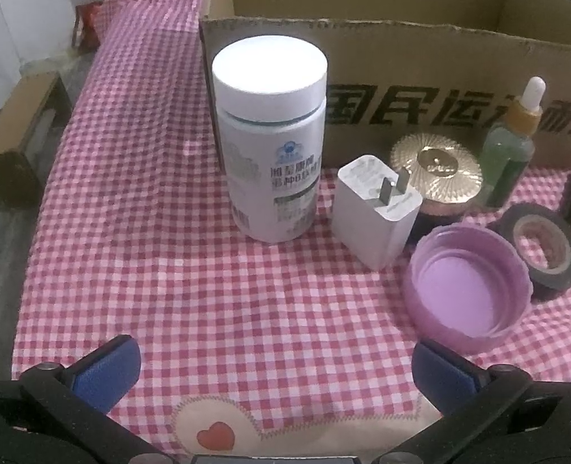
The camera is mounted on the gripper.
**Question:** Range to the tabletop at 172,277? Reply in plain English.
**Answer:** The camera's distance to the tabletop at 172,277 comes out to 0.228 metres.

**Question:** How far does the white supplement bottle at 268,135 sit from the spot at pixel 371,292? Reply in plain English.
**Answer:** The spot at pixel 371,292 and the white supplement bottle at 268,135 sit about 0.100 metres from each other.

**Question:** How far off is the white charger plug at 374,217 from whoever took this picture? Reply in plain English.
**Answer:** The white charger plug at 374,217 lies at roughly 0.203 metres from the camera.

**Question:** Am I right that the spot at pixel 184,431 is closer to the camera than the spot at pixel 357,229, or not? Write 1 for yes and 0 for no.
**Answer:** 1

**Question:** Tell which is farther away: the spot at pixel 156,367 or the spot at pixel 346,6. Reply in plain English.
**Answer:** Of the spot at pixel 156,367 and the spot at pixel 346,6, the one sitting further away is the spot at pixel 346,6.

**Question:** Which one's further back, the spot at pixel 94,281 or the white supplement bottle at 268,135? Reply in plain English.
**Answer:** Comparing how far the spot at pixel 94,281 and the white supplement bottle at 268,135 are from the camera, the farther is the spot at pixel 94,281.

